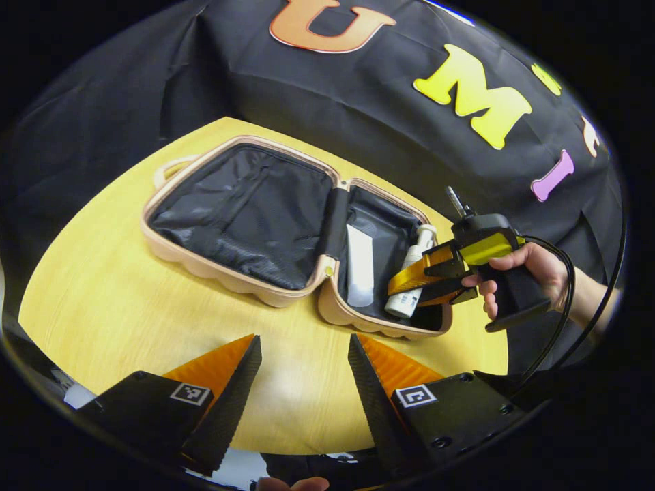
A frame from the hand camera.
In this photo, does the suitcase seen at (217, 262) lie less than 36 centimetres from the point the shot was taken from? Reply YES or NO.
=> YES
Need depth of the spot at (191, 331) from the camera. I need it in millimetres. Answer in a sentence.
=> From the viewpoint of this photo, the spot at (191, 331) is 177 millimetres away.
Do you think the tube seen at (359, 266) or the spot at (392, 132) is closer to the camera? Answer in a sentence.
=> From the camera's viewpoint, the closer of the tube seen at (359, 266) and the spot at (392, 132) is the tube seen at (359, 266).
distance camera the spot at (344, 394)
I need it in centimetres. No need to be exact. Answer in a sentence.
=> The camera sees the spot at (344, 394) at a depth of 21 centimetres.
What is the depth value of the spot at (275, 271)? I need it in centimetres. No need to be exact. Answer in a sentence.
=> The range from the camera to the spot at (275, 271) is 22 centimetres.
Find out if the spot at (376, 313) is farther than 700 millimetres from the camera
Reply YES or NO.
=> NO
